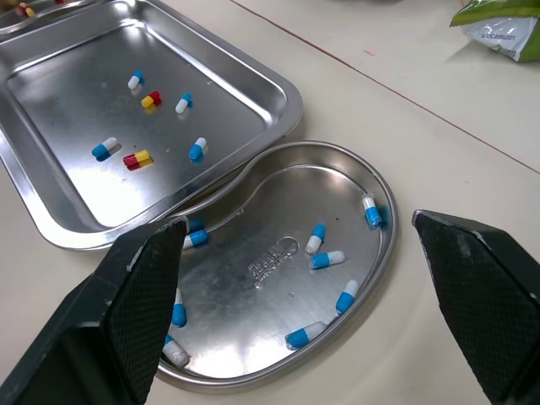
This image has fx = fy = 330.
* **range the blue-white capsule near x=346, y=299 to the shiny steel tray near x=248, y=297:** 5.5 cm.
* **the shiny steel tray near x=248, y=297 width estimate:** 15.5 cm.
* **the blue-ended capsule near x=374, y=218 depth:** 20.7 cm.
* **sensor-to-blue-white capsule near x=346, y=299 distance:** 18.1 cm.
